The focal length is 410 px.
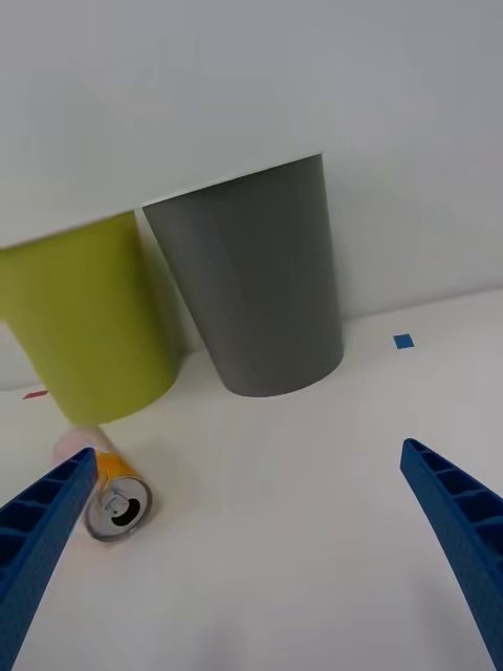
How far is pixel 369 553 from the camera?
24.6 centimetres

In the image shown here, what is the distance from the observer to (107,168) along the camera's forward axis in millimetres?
545

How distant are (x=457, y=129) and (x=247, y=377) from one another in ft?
1.259

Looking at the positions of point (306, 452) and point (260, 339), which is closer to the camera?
point (306, 452)

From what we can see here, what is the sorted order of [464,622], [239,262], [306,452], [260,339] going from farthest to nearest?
1. [260,339]
2. [239,262]
3. [306,452]
4. [464,622]

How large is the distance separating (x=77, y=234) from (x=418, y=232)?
0.417 metres

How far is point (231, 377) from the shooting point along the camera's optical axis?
18.53 inches

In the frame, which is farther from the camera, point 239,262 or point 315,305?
point 315,305

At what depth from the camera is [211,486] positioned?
342mm

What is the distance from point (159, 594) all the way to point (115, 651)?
0.036 metres

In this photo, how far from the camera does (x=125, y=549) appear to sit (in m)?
0.302

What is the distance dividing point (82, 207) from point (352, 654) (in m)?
0.577

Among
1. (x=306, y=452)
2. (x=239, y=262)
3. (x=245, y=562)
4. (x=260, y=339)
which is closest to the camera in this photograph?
(x=245, y=562)

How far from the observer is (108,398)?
495 millimetres

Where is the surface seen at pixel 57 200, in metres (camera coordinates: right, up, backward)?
(-0.270, 0.190, -0.572)

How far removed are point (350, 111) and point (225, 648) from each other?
527 millimetres

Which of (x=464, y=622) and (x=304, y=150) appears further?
(x=304, y=150)

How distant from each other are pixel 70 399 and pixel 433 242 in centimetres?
50.5

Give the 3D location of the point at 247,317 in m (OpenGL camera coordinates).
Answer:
(-0.002, 0.019, -0.414)

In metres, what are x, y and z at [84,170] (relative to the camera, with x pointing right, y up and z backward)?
(-0.223, 0.224, -0.550)

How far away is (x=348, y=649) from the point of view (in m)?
0.201

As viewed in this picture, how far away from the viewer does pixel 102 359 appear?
47.6 centimetres

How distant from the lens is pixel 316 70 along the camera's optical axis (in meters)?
0.470
